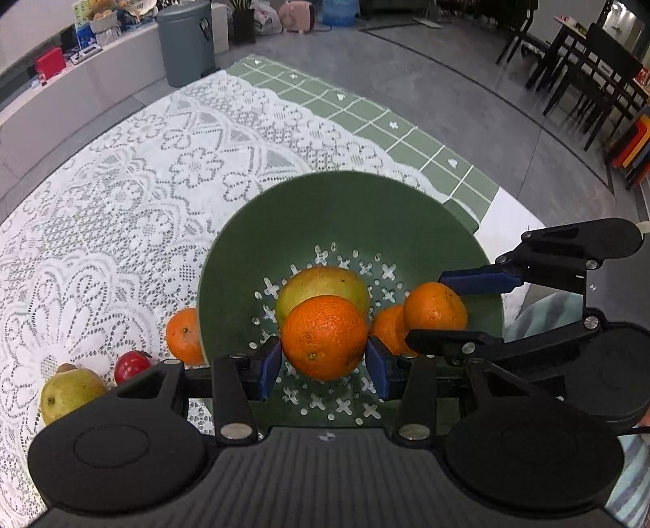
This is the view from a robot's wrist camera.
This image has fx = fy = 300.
Measured across, the orange at <323, 332> comes to 4.2 cm.
